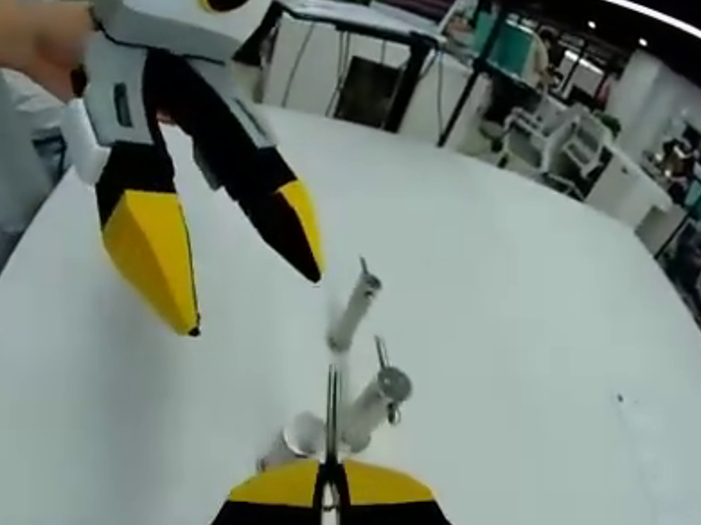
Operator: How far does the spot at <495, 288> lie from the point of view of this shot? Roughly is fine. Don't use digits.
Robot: Three hundred seventy-nine millimetres.
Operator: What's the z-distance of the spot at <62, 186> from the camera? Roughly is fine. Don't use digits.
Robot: Two hundred eighty-one millimetres.
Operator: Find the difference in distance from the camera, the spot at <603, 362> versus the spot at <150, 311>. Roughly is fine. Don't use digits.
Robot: One hundred thirty-four millimetres.
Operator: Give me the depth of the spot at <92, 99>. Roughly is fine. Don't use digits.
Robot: One hundred millimetres.
